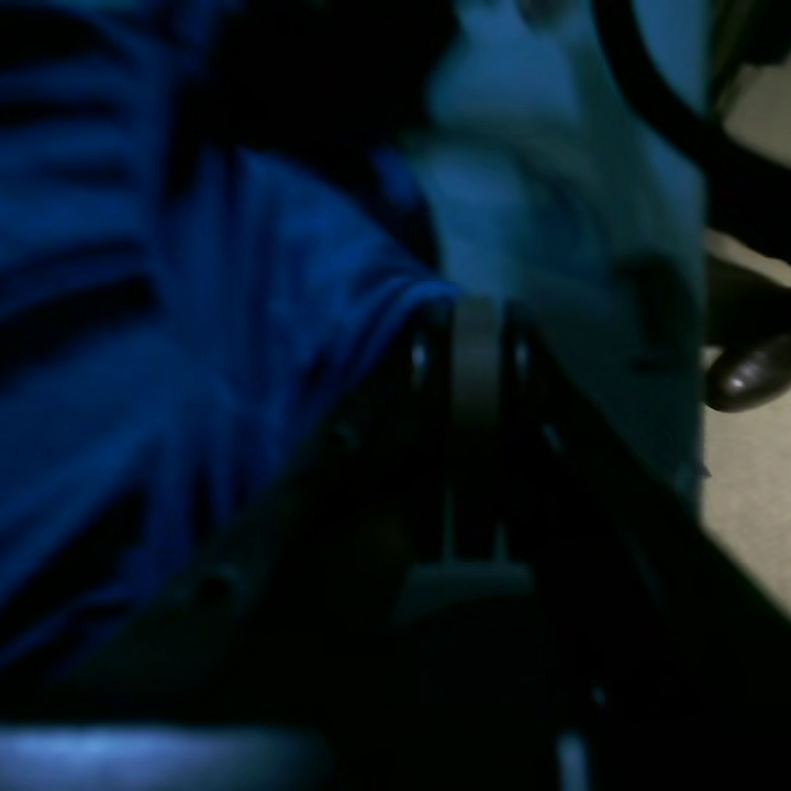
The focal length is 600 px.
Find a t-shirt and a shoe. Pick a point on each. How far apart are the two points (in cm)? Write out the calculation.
T-shirt: at (37, 331), depth ~ 19.8 cm
Shoe: at (761, 368), depth ~ 88.7 cm
Difference across the image ~ 57.2 cm
Depth difference = 88.7 - 19.8 = 68.9 cm
Total distance = sqrt(difference across the image**2 + depth difference**2) = sqrt(57.2**2 + 68.9**2) = 89.5 cm
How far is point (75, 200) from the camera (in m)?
0.20
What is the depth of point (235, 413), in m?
0.19
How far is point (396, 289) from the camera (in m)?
0.18
